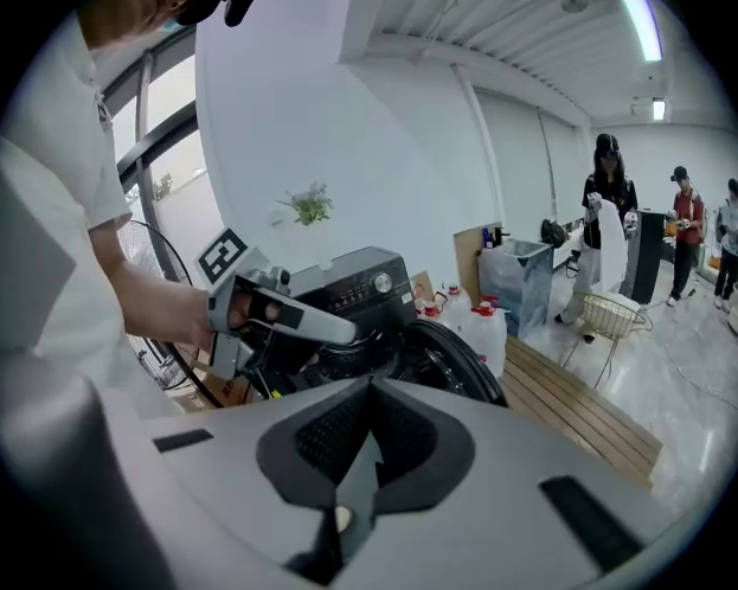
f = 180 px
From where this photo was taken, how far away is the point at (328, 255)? Maybe 766 mm.
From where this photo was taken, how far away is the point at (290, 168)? Maybe 987 mm.
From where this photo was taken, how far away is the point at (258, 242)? Maybe 1090 mm.
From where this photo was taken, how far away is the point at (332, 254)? Maybe 1241 mm.
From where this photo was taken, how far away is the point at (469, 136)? Maybe 1169 mm.
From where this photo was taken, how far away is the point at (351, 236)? Maybe 1230 mm.
